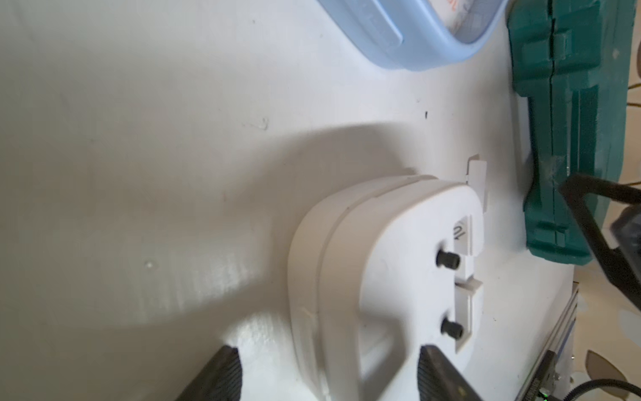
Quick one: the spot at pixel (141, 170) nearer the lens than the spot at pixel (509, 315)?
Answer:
yes
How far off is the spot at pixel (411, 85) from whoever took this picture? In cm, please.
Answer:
about 13.9 cm
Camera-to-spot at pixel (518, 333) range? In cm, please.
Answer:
about 31.9 cm
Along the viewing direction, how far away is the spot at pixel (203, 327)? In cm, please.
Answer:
about 9.3 cm
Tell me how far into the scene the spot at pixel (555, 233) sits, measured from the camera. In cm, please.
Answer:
about 26.6 cm
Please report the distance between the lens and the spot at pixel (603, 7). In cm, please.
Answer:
about 17.4 cm
